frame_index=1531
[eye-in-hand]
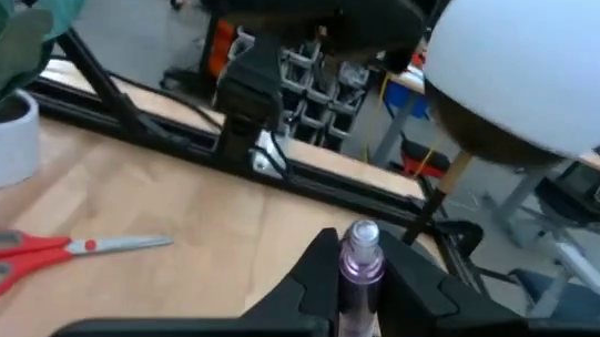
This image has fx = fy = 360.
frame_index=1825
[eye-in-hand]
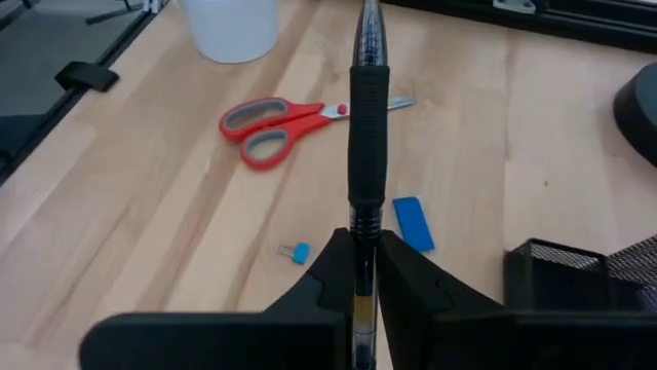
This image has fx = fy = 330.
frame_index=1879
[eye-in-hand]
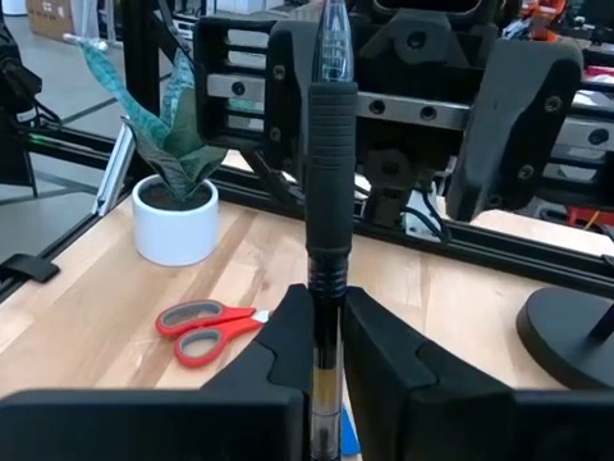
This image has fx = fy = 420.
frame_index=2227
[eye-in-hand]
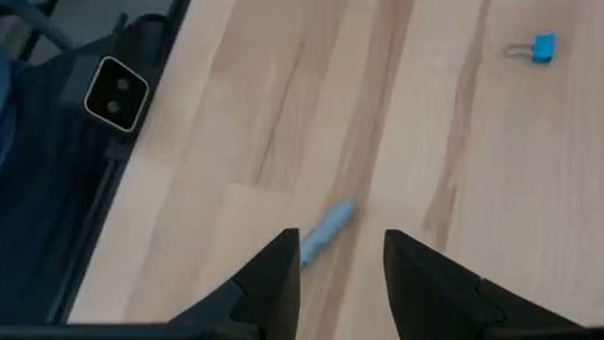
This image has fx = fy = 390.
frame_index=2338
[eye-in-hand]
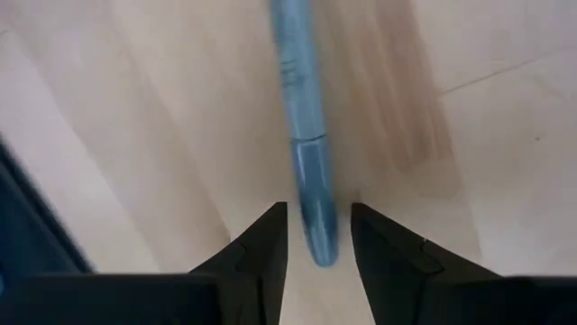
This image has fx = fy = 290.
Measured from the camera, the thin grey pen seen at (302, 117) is 0.10 m away.
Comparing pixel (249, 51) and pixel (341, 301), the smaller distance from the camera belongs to pixel (249, 51).
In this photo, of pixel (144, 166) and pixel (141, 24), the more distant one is pixel (144, 166).
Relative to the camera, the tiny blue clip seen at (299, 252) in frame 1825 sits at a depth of 0.26 m.
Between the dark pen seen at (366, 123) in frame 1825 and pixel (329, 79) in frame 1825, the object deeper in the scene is pixel (329, 79) in frame 1825.
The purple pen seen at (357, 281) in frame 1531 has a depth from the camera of 0.08 m.
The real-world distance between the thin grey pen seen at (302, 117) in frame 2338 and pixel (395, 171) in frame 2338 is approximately 0.04 m.
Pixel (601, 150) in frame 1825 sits 0.32 m from the camera.
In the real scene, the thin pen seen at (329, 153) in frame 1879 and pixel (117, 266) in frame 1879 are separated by 0.43 m, point to point.
